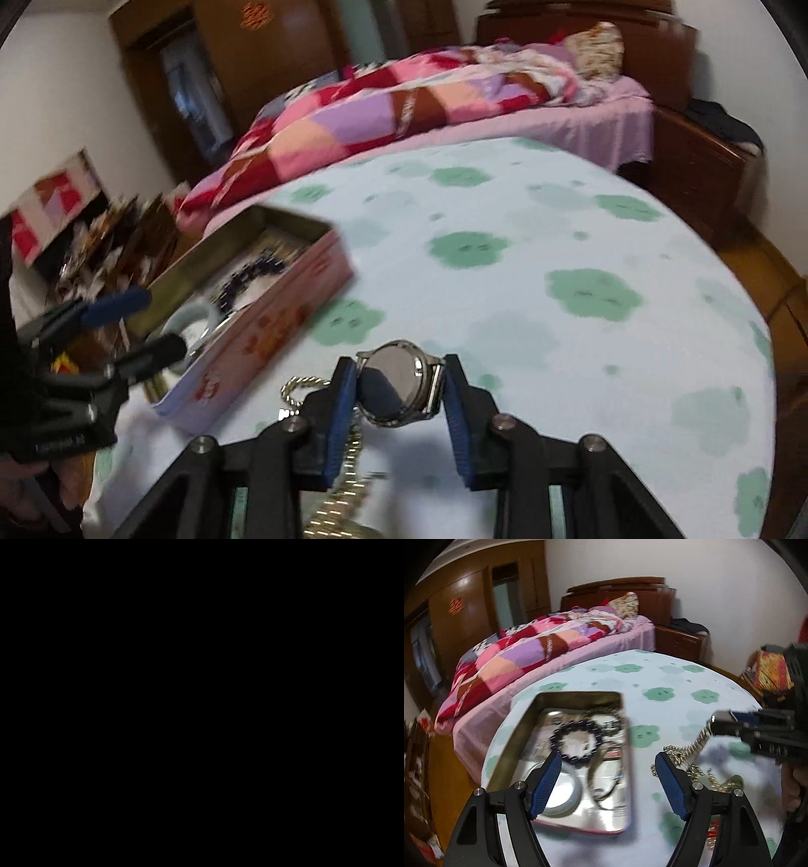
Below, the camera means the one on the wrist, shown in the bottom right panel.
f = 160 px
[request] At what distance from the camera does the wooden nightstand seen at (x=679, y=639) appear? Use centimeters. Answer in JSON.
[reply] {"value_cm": 129.6}
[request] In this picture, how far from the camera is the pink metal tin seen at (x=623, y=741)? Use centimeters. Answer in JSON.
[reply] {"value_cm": 20.5}
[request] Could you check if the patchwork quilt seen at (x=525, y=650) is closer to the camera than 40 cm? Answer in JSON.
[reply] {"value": false}
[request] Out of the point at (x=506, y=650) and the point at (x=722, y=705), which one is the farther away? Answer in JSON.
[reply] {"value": "point at (x=506, y=650)"}
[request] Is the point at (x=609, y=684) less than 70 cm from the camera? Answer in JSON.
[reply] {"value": true}
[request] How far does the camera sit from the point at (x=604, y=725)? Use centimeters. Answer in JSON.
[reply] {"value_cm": 24.4}
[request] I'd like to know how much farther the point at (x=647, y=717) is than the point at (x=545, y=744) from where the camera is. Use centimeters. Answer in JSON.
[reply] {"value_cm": 3.7}
